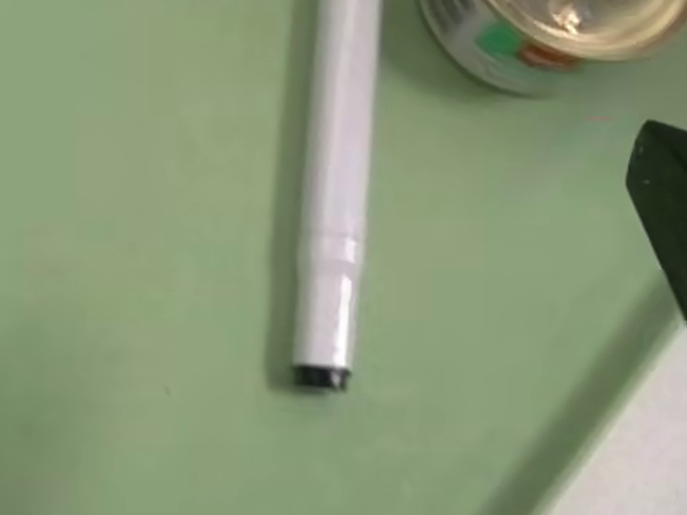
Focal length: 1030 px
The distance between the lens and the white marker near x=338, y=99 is 257 millimeters.
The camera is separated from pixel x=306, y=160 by 258 millimeters.
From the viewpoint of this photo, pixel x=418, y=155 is 275 millimeters away.
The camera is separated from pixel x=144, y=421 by 243 millimeters.
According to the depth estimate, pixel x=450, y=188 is 275 millimeters from the camera.
